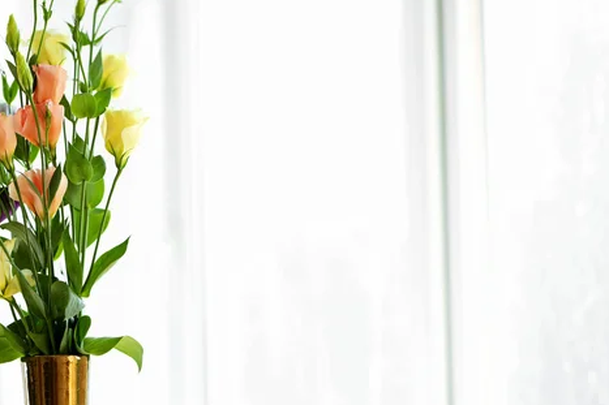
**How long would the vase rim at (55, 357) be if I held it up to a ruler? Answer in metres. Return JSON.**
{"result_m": 0.065}

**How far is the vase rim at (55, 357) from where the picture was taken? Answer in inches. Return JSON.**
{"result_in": 51.1}

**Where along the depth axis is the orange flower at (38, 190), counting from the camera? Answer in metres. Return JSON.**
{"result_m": 1.300}

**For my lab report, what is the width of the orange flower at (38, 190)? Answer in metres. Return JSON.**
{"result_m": 0.053}

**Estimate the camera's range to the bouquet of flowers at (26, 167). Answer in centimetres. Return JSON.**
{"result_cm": 134.8}

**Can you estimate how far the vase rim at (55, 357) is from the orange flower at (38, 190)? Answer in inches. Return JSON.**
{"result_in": 6.4}

